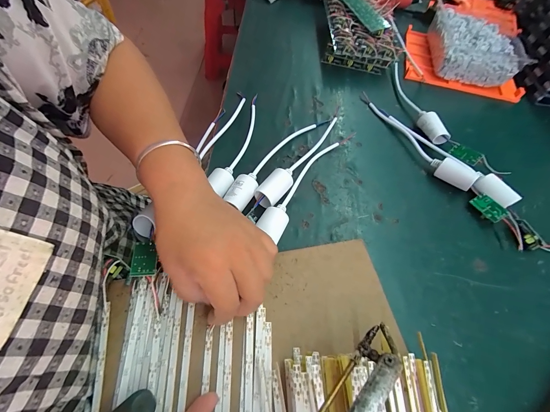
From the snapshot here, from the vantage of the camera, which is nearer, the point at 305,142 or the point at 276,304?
the point at 276,304

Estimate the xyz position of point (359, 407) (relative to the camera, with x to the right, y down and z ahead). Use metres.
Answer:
(0.048, 0.114, 0.150)

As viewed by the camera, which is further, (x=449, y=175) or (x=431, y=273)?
(x=449, y=175)

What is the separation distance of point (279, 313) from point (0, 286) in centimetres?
19.6

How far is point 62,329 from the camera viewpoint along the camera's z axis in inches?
6.40

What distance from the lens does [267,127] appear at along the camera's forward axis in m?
0.37

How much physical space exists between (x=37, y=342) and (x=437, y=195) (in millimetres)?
400

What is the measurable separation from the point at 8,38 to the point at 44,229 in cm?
12.9

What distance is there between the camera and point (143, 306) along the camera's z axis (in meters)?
0.24

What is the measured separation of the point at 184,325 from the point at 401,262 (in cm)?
22.9

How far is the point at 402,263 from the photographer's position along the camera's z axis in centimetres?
28.4

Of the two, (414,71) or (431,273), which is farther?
(414,71)

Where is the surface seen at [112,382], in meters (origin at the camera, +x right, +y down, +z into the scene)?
(-0.130, 0.142, 0.210)

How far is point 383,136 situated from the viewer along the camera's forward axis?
14.77 inches

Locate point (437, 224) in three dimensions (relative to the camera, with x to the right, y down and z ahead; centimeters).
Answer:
(19.2, 2.2, 30.8)

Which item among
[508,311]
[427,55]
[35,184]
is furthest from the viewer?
[427,55]

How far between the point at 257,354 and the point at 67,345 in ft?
0.45

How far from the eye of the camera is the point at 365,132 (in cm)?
37.2

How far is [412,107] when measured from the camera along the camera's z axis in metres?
0.39

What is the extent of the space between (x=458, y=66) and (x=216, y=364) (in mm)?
538

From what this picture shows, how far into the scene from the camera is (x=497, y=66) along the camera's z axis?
413 mm

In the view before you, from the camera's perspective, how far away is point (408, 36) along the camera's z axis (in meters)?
0.52

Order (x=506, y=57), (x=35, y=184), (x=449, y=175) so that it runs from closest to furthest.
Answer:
1. (x=35, y=184)
2. (x=449, y=175)
3. (x=506, y=57)
